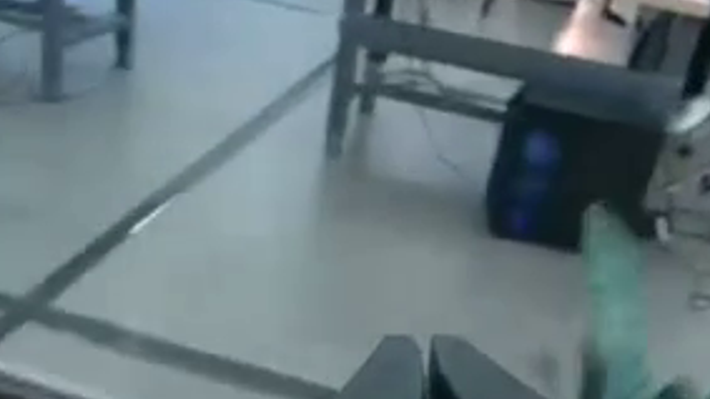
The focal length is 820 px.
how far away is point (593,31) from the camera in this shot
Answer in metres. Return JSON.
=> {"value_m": 3.155}
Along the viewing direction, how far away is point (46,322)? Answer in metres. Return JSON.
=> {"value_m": 2.026}
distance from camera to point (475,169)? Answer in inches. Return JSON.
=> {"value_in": 130.7}
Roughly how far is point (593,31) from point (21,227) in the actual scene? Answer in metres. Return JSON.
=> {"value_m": 2.163}
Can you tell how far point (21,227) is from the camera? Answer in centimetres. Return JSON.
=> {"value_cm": 240.4}
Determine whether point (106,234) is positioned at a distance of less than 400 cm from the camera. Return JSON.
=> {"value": true}
